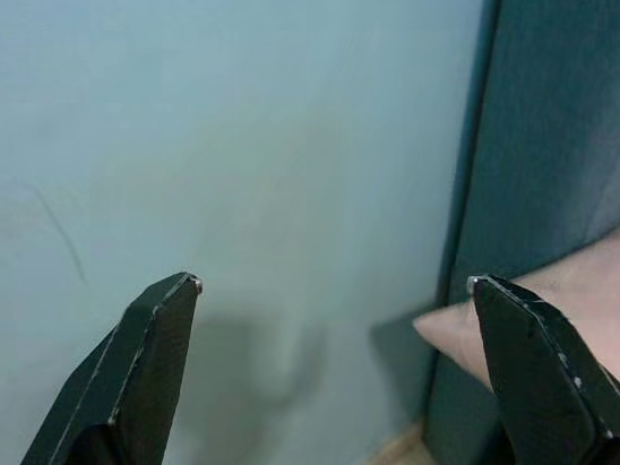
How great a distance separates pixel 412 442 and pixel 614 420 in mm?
831

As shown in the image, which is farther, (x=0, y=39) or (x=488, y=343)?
(x=0, y=39)

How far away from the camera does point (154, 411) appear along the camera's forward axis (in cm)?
8.2

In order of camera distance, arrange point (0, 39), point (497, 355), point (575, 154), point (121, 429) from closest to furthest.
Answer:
point (121, 429) → point (497, 355) → point (0, 39) → point (575, 154)

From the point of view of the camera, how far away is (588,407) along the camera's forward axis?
70mm

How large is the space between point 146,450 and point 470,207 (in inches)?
16.08

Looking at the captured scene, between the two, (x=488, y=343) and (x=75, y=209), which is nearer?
(x=488, y=343)

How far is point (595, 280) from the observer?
33.5 cm

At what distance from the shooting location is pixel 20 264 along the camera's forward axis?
220 mm

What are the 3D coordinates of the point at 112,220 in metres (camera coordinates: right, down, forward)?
(-0.100, -0.006, 0.234)

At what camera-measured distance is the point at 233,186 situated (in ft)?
0.888

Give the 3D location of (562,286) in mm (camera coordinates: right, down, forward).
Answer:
(187, 40, 341)

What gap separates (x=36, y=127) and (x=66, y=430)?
16.8cm

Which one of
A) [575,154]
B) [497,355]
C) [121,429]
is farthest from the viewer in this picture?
[575,154]

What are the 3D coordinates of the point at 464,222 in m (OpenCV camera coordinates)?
(0.153, -0.010, 0.459)

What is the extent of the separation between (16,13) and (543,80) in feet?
0.991

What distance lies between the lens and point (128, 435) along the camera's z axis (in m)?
0.072

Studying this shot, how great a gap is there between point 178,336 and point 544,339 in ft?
0.233

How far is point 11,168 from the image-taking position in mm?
197

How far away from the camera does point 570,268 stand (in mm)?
349

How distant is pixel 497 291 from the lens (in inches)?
3.99

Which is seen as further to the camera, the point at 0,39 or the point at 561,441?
the point at 0,39

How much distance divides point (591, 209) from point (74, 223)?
340mm
